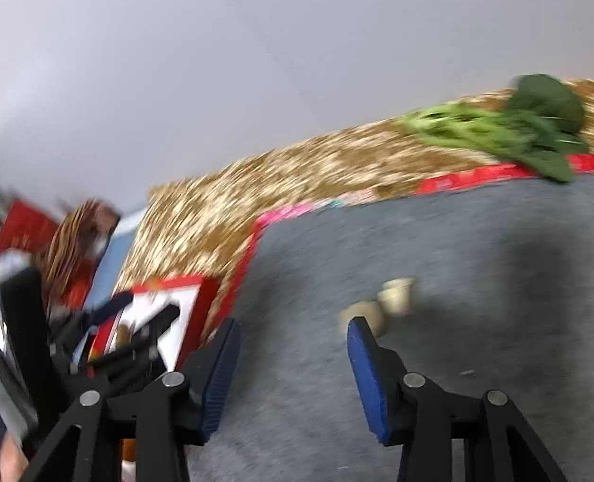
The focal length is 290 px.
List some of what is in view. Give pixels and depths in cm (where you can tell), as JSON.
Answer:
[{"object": "tray", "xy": [182, 319]}, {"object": "mat", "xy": [481, 385], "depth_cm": 12.6}]

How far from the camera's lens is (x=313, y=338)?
0.673ft

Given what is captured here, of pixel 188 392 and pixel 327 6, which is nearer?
pixel 188 392

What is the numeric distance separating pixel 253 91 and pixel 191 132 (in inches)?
5.44

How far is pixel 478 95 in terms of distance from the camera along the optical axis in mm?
242

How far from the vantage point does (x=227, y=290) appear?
0.279 metres

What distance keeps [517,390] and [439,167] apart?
0.182m

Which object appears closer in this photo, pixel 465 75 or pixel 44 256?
pixel 465 75

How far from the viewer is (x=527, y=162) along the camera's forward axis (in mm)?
152

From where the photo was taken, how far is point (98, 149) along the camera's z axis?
488mm

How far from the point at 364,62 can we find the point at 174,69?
24.1 cm

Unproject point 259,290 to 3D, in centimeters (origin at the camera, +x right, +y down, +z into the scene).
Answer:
(-3.3, 4.4, 25.5)

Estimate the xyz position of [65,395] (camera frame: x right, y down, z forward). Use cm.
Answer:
(-11.5, 7.5, 9.4)

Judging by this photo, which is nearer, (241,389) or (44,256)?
(241,389)

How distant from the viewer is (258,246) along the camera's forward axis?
0.950 ft

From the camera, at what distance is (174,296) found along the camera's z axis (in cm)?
33.6

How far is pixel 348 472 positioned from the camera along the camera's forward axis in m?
0.132

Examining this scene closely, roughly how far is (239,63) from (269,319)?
11.32 inches
